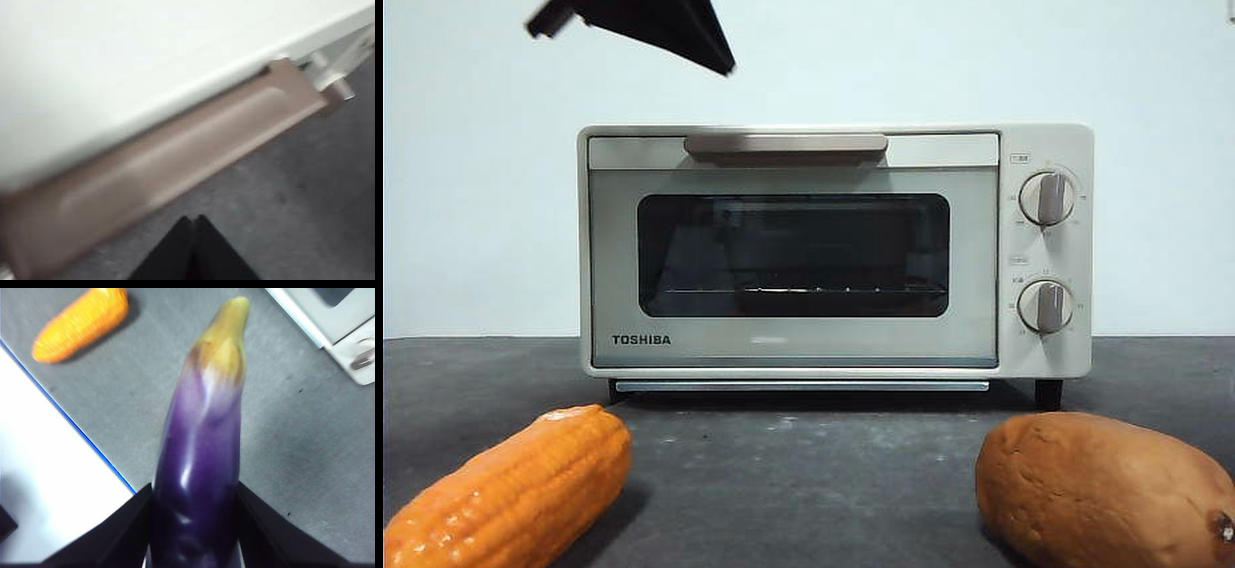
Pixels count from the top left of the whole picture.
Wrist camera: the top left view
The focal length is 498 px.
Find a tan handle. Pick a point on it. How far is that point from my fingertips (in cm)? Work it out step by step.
Where the fingertips would meet: at (198, 229), depth ≈ 12.3 cm
Tan handle: at (154, 164), depth ≈ 17.1 cm
Forward = object depth - fingertip depth = 17.1 - 12.3 = 4.8 cm
Right of the fingertips ≈ -1.5 cm
Down from the fingertips ≈ -1.1 cm
Total distance = √(forward² + right² + down²) = √(4.8² + (-1.5)² + (-1.1)²) = 5.1 cm
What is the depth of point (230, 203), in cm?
38.9
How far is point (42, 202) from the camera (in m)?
0.153
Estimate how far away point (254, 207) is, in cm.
39.3
